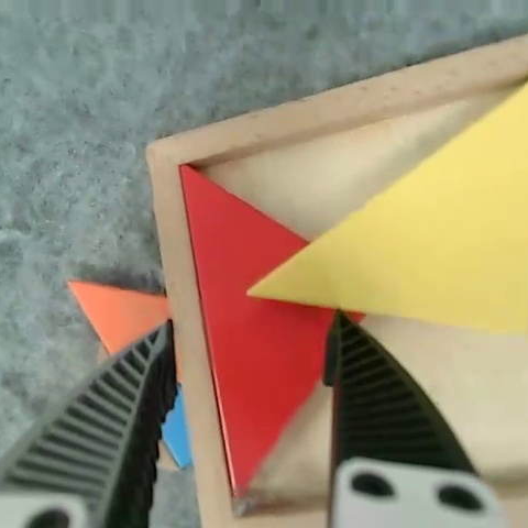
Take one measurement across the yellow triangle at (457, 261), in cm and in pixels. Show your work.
True span ≈ 5.1 cm
Endpoints: (398, 180), (511, 333)
Apparent span = √((511 - 398)² + (333 - 180)²) = 190 px
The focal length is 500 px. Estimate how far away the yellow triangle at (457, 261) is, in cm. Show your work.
Depth = focal length · true span / apparent span = 500 · 5.1 / 190 = 13.4 cm
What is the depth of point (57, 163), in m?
0.178
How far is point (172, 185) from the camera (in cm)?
15.6
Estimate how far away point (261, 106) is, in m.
0.161
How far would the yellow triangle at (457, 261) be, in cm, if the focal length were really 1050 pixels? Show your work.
Depth = focal length · true span / apparent span = 1050 · 5.1 / 190 = 28.2 cm
